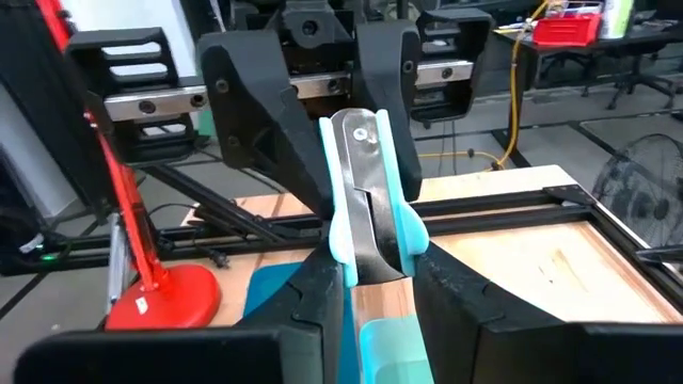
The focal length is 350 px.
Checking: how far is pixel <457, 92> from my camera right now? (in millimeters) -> 202 millimeters.
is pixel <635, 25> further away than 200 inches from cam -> No.
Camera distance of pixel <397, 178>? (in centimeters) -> 10.7 centimeters.
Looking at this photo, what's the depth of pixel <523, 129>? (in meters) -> 2.798 meters.
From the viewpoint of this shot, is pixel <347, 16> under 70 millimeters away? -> No.
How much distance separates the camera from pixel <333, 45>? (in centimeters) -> 16.3 centimeters.
